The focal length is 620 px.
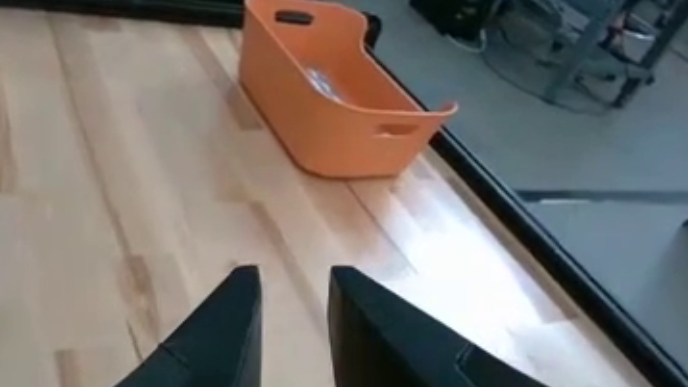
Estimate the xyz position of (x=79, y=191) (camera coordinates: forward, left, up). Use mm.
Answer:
(413, 184, 1)

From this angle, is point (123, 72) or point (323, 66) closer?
point (123, 72)

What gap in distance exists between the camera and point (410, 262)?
0.494m

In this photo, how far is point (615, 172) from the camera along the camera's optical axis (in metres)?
3.028

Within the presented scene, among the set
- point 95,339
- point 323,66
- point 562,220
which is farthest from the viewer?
point 562,220

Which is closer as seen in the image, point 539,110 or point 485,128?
point 485,128

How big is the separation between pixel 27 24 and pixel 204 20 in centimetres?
20.0

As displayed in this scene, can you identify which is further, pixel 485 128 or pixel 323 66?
pixel 485 128

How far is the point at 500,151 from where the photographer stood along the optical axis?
2.775 m

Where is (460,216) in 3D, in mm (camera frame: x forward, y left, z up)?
(575, -100, -20)

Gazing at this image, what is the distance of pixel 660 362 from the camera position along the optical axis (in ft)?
1.600

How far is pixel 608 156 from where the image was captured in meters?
3.137

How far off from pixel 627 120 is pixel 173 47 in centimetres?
341.7

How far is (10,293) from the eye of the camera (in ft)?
1.079

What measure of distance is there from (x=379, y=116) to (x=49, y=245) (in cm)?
26.5

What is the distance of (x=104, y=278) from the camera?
365mm

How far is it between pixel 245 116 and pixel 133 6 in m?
0.195

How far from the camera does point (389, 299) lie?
94mm

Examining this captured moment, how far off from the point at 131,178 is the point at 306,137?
0.490ft

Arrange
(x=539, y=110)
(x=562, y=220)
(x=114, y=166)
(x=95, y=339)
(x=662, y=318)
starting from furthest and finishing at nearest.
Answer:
1. (x=539, y=110)
2. (x=562, y=220)
3. (x=662, y=318)
4. (x=114, y=166)
5. (x=95, y=339)

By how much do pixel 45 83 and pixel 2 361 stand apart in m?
0.281

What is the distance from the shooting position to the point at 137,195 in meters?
0.433

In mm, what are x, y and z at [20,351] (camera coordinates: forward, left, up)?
(305, 169, -83)
